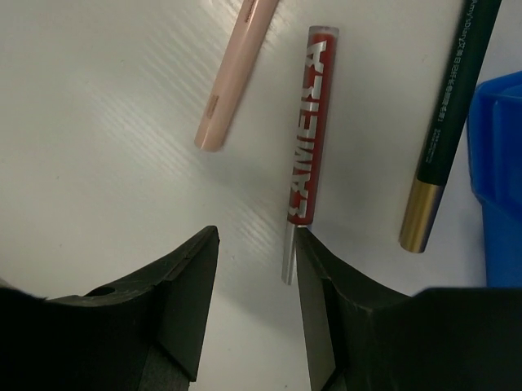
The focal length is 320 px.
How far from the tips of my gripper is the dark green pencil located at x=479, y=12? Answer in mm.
134 millimeters
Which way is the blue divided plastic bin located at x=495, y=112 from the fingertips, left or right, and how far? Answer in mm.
102 millimeters to the right
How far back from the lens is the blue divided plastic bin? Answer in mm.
135 millimeters
